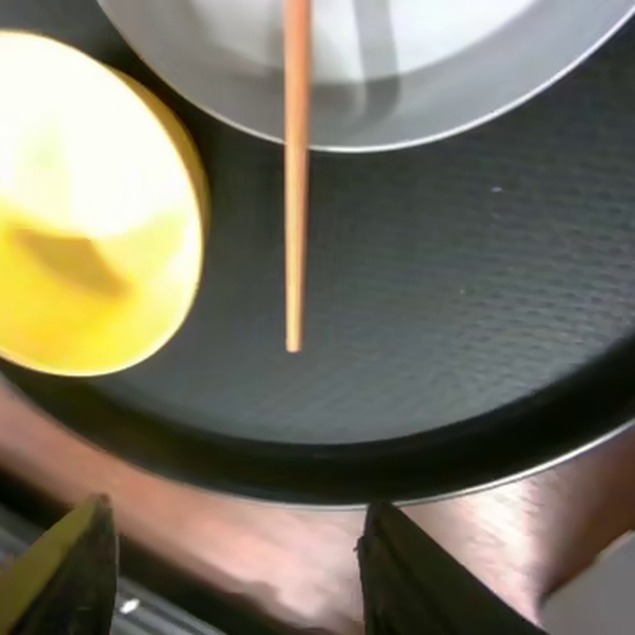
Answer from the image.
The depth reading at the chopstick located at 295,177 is 20 centimetres.
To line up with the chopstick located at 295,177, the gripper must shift right.
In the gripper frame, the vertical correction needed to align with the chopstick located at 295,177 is 3 centimetres up.
